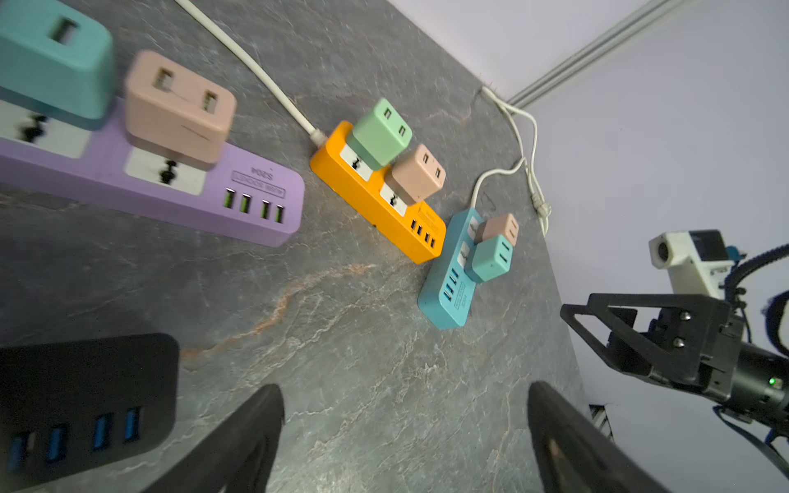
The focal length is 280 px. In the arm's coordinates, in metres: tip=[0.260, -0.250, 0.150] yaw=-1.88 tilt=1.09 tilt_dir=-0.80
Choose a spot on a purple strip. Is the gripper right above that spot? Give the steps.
Purple strip: at (192, 200)
Going straight down, the gripper lands at: (258, 392)
Gap right in the image ≈ -0.068 m
Gap up in the image ≈ 0.097 m
Image right, in the arm's axes = (cos(yaw), sin(yaw)) = (cos(-1.88), sin(-1.88)) = (-0.304, -0.953)
Image up, in the arm's axes = (-sin(yaw), cos(yaw)) = (0.953, -0.304)
Move = gap right · image right + gap up · image up = -0.068 · (-0.304, -0.953) + 0.097 · (0.953, -0.304) = (0.113, 0.035) m
Goal = tip + move = (0.260, -0.250) + (0.113, 0.035) = (0.373, -0.215) m
Length of the move = √(0.113² + 0.035²) = 0.118 m
Lined up (within 0.02 m)? 0.118 ≥ 0.02, so no
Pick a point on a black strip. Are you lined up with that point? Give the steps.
Black strip: at (85, 385)
Going straight down, the gripper lands at: (258, 392)
Gap right in the image ≈ -0.082 m
Gap up in the image ≈ 0.005 m
Image right, in the arm's axes = (cos(yaw), sin(yaw)) = (cos(-1.88), sin(-1.88)) = (-0.304, -0.953)
Image up, in the arm's axes = (-sin(yaw), cos(yaw)) = (0.953, -0.304)
Move = gap right · image right + gap up · image up = -0.082 · (-0.304, -0.953) + 0.005 · (0.953, -0.304) = (0.030, 0.077) m
Goal = tip + move = (0.260, -0.250) + (0.030, 0.077) = (0.290, -0.173) m
Length of the move = √(0.030² + 0.077²) = 0.083 m
Lined up (within 0.02 m)? 0.083 ≥ 0.02, so no
